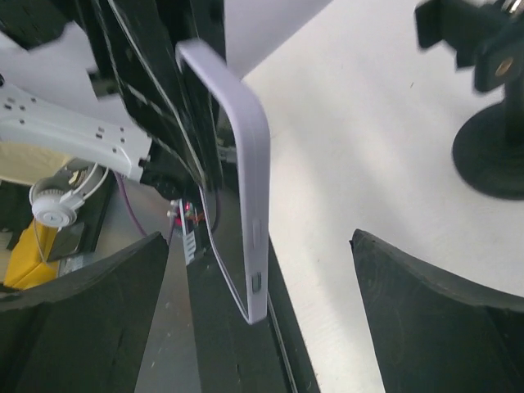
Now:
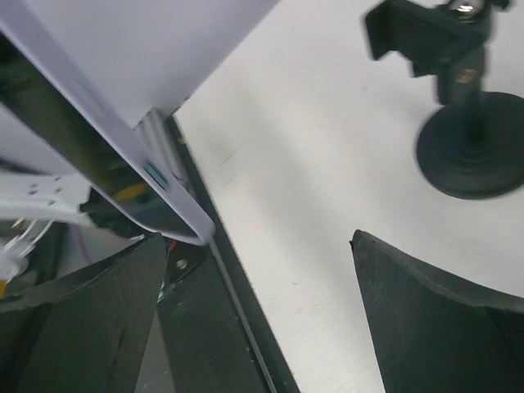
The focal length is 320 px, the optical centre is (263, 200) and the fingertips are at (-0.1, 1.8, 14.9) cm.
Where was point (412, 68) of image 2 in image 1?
[456, 60]
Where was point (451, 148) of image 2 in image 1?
[490, 149]
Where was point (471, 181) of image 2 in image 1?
[506, 182]
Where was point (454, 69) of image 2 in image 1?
[491, 59]
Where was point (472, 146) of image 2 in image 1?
[513, 149]
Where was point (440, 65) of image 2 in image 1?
[478, 54]
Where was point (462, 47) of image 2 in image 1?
[500, 38]
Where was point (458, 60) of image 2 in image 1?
[496, 51]
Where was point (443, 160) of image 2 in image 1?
[480, 160]
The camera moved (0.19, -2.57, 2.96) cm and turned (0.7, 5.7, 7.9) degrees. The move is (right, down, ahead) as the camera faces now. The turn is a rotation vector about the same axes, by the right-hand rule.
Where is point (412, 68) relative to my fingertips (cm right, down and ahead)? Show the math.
In image 1: (456, 60)
Lens distortion: small, but the shift is too small to rely on once the turn is undone
Depth by eye ≈ 21.3 cm
Right of the camera = (x - centre x) · depth / focal length = (412 - 263) · 21.3 / 320 = 9.9 cm
Down from the camera = (y - centre y) · depth / focal length = (68 - 200) · 21.3 / 320 = -8.8 cm
Offset = (right, down, depth) - fingertips = (9.9, -8.8, 21.3) - (-0.1, 1.8, 14.9) = (10.0, -10.6, 6.4) cm
Between the fingers? no
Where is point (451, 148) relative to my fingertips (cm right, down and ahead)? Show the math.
In image 1: (490, 149)
Lens distortion: small
Corrected for the turn = (490, 149) rotated by (-0.7, -5.7, -7.9) degrees = (437, 129)
Shift in y = 129 - 148 = -19 px
Pixels from centre = 129 - 200 = -71 px
Depth = (focal length · move down - pixels from centre · move ahead) / shift = (320 · (-2.57) - (-71) · 2.96) / (-19) = (-822.4 - (-210.16)) / (-19) = -612.24 / (-19) = 32.2 cm
Right of the camera ≈ 19.2 cm
Down from the camera ≈ -5.3 cm
Offset = (right, down, depth) - fingertips = (19.2, -5.3, 32.2) - (-0.1, 1.8, 14.9) = (19.3, -7.1, 17.3) cm
Between the fingers? no
